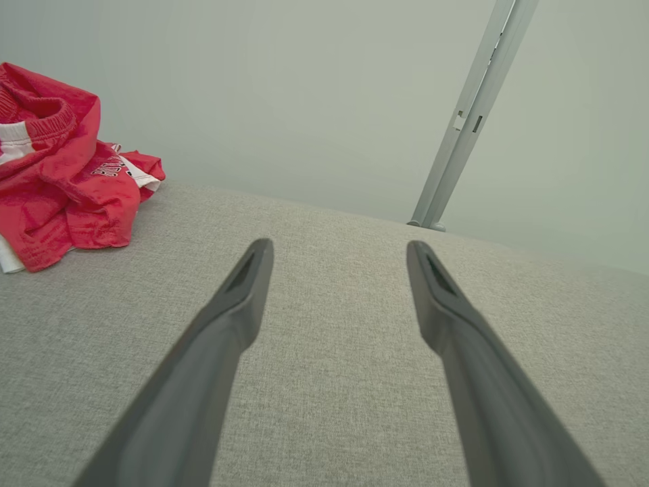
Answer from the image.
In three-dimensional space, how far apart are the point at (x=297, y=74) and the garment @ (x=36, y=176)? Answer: about 49.6 centimeters
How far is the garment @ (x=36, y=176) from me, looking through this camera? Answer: about 25.1 centimeters
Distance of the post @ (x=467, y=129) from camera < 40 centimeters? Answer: no
